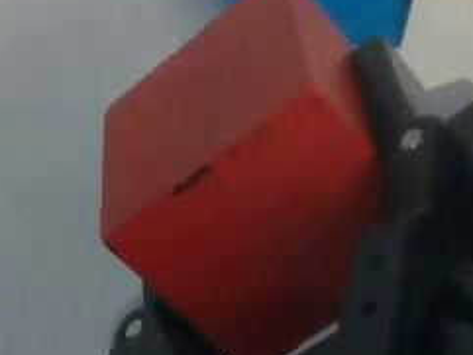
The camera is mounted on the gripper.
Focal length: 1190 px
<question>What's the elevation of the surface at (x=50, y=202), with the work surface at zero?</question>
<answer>About 0.0 cm.</answer>
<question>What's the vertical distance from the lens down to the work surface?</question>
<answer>About 37.7 cm.</answer>
